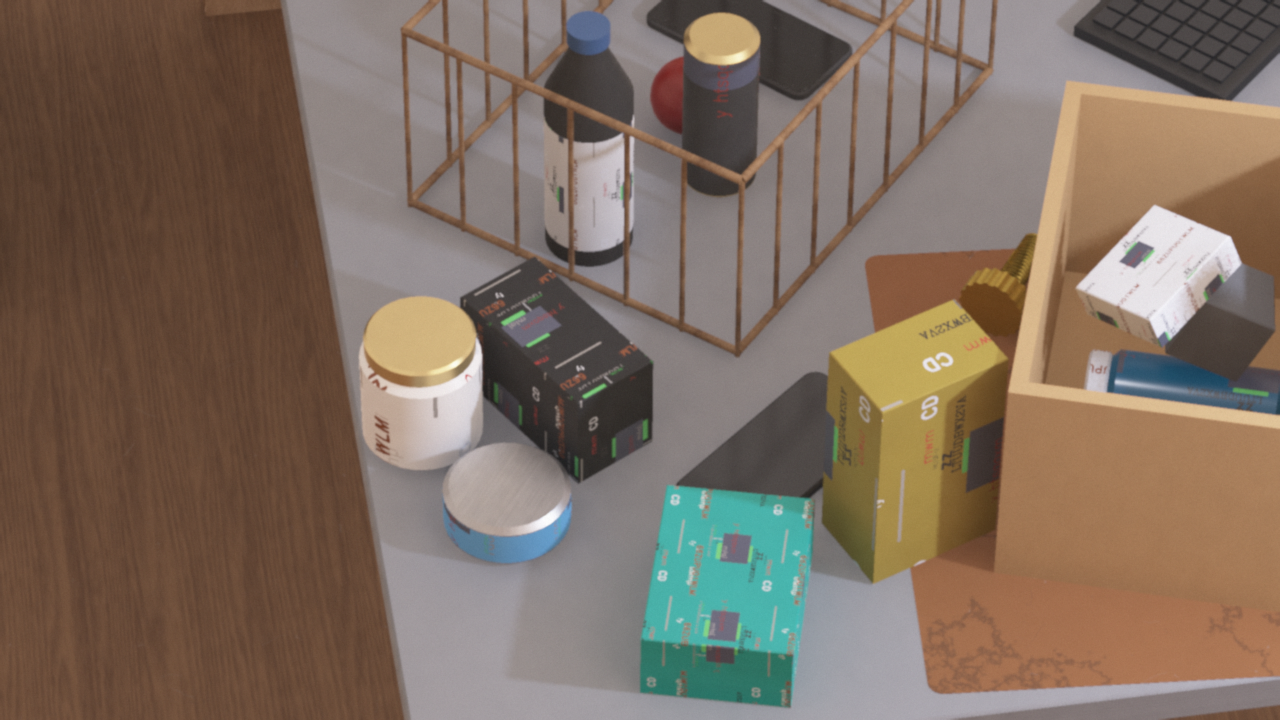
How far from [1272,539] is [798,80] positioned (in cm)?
58.7

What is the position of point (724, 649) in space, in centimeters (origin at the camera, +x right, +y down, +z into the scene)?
(5.4, 18.4, 329.4)

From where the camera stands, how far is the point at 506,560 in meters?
3.406

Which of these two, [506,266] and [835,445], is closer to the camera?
[835,445]

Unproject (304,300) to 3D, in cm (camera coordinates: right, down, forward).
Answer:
(-30.5, -5.4, 470.1)

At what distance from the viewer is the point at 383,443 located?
136.19 inches

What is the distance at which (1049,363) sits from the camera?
3.543 m

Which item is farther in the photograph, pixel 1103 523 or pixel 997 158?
pixel 997 158

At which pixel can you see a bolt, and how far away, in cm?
[1000, 291], 353.3 cm

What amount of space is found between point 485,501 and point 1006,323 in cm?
40.0

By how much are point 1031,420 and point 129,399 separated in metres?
1.486

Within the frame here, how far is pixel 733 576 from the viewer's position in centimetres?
333.5

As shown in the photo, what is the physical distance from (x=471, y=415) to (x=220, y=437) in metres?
1.154

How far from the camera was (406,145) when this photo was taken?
3611 millimetres

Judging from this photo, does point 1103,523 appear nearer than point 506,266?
Yes

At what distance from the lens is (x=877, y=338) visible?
3.333 meters

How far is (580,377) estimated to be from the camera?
3426 millimetres

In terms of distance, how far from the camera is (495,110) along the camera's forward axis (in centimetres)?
371.5

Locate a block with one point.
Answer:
(1229, 325)
